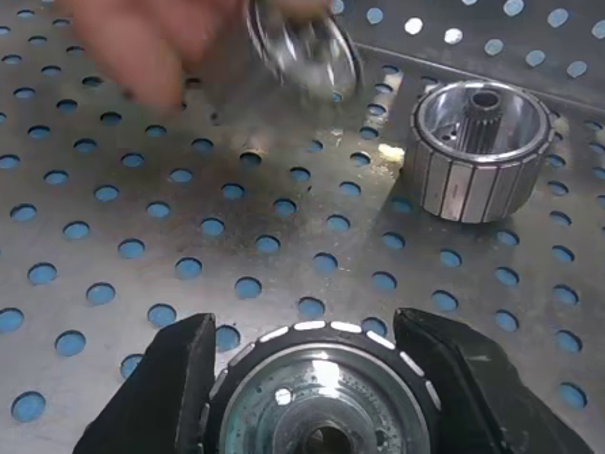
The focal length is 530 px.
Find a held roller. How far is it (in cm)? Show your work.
Pixel: (318, 447)
Edge pixels: (204, 451), (436, 451)
Size in the image = 436 - 204 = 232 px
Actual size ~ 3.5 cm
Distance = focal length * actual size / size in the image = 530 * 3.5 / 232 = 8.0 cm
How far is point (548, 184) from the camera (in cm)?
16.4
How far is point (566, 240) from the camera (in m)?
0.149
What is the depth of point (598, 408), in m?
0.115
